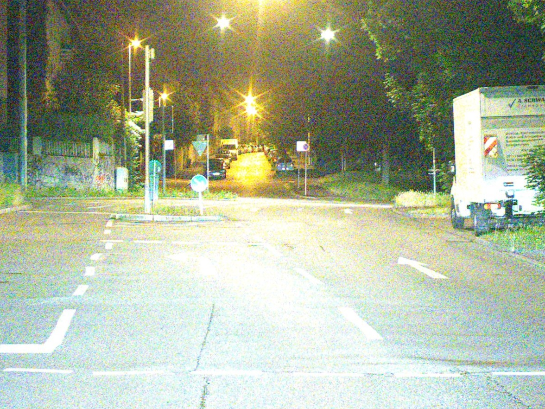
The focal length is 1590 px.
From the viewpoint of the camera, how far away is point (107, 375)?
1138 cm

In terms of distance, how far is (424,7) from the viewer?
4299 centimetres

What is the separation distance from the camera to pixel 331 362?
1251 cm

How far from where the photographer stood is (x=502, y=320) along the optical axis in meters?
15.8

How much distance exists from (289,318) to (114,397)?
547 cm

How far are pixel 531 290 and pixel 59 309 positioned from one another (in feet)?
20.9

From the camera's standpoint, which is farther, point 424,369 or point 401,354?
point 401,354

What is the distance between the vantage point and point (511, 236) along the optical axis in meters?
29.7

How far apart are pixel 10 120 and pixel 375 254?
4811 cm

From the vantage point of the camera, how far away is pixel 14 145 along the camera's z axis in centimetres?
6856

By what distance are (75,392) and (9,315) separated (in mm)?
5213

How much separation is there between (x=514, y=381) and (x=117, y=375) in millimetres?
2822

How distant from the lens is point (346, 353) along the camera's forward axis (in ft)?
42.7

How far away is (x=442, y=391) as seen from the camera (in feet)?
35.7

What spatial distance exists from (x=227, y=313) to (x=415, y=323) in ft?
6.37

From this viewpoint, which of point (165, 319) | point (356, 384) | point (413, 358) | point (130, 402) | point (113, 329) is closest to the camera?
point (130, 402)

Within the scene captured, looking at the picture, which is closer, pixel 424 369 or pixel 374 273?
pixel 424 369

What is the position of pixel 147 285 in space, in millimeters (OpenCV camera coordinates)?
(-1516, 980, 19317)

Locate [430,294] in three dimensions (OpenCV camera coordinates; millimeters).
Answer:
(1860, 1054, 18742)

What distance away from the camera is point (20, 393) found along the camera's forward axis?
10448 millimetres

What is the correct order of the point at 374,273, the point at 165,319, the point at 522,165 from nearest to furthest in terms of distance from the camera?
the point at 165,319 < the point at 374,273 < the point at 522,165

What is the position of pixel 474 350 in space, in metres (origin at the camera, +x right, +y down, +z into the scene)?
(1.69, 1.21, 13.29)

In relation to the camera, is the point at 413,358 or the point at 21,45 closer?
the point at 413,358
